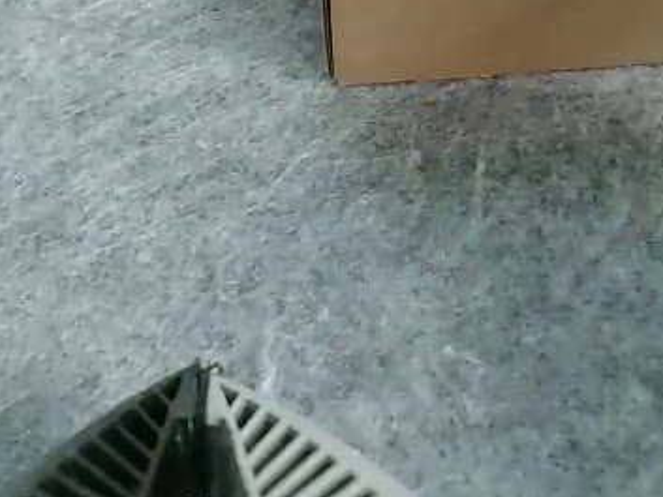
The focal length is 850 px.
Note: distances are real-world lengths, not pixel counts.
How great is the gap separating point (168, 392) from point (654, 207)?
0.413 feet

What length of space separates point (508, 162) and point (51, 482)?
139mm

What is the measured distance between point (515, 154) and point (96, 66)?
0.367 feet

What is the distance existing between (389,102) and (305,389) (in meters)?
0.078

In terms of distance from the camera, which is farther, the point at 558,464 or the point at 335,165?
the point at 335,165

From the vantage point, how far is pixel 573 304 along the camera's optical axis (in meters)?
0.188

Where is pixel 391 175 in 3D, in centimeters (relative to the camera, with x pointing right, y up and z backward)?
(1.4, 1.8, -20.6)

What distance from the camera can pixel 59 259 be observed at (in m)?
0.198

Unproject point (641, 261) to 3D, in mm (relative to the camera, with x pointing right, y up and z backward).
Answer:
(67, -3, -193)

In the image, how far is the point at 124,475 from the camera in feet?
0.344

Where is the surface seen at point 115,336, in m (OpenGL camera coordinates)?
(-0.049, -0.020, -0.188)

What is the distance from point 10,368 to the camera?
185 mm

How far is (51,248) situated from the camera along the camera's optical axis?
0.200 m

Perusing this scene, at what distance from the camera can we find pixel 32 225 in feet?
0.665

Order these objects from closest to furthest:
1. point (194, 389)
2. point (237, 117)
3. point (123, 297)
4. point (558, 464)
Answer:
1. point (194, 389)
2. point (558, 464)
3. point (123, 297)
4. point (237, 117)

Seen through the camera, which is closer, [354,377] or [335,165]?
[354,377]

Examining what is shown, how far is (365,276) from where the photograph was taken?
0.193 m

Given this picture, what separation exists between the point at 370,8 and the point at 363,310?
0.224 feet

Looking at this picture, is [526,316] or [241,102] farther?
[241,102]

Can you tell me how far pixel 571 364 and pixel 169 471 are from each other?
100 millimetres

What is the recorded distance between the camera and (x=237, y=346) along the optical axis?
186 mm

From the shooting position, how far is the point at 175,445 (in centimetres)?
11.5

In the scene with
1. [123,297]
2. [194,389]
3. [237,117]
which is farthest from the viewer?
[237,117]
